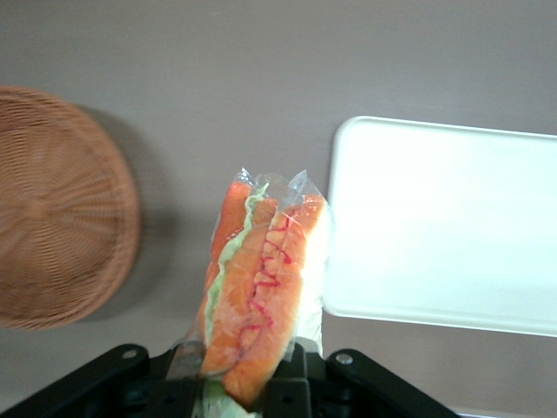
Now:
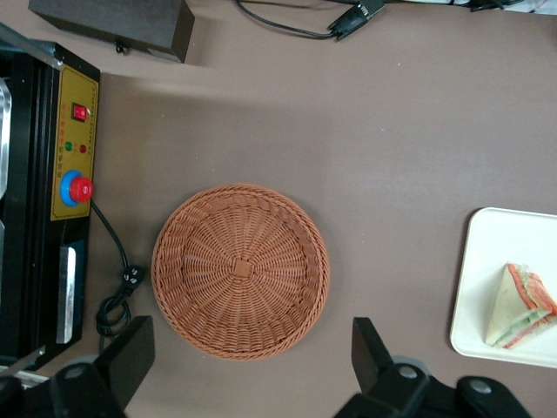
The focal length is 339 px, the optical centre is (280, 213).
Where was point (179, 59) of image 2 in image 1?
out of view
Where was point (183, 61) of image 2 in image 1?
out of view
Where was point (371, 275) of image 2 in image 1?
[214, 213]
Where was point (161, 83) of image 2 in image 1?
out of view
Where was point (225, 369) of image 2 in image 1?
[41, 341]
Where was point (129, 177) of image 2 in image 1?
out of view
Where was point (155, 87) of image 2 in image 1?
out of view
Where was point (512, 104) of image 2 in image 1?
out of view
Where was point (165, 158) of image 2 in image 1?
out of view
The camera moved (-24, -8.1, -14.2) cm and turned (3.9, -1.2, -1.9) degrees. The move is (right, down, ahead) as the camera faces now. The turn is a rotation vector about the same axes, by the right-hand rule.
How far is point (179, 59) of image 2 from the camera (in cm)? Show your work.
In image 1: out of view, so can't triangulate
Estimated depth ≈ 56.5 cm
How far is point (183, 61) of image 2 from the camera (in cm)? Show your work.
In image 1: out of view, so can't triangulate
Estimated depth ≈ 58.0 cm
